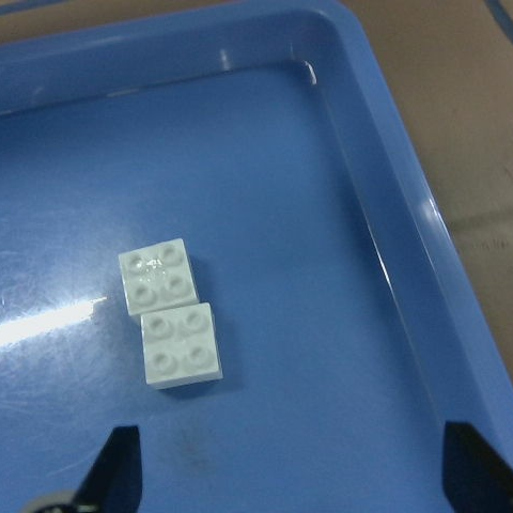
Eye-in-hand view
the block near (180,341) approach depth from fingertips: 2.5 inches.
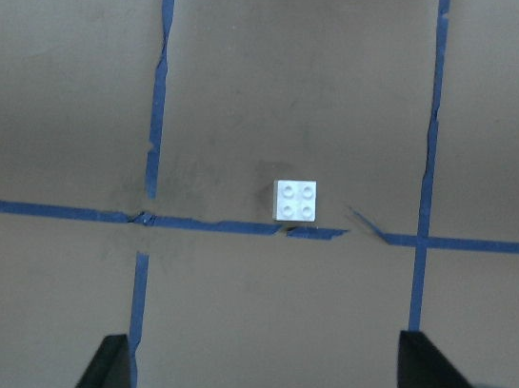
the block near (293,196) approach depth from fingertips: 8.0 inches.
